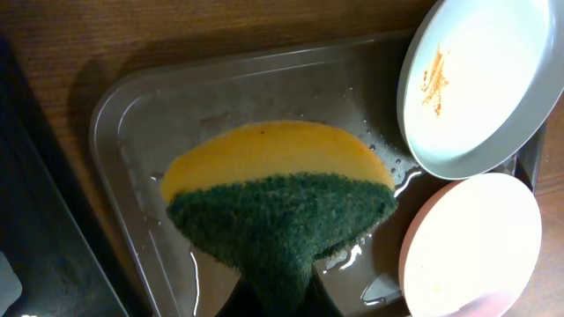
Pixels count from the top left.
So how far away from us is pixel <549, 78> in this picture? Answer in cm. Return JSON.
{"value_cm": 28}
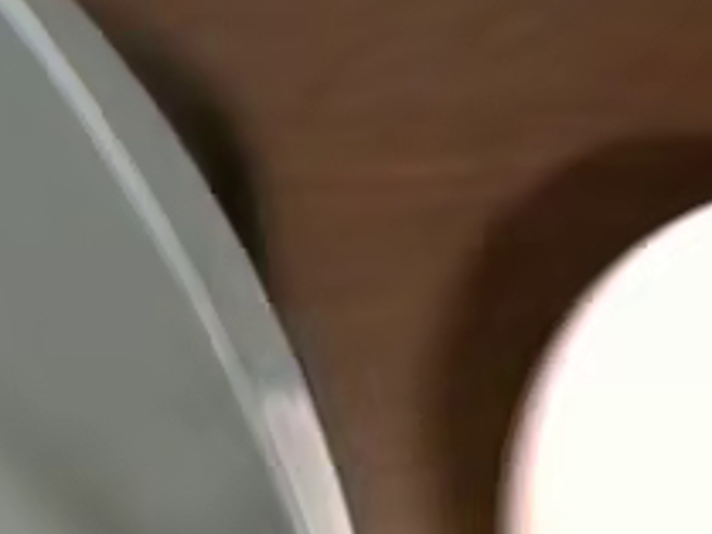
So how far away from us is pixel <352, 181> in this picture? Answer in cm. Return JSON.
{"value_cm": 30}
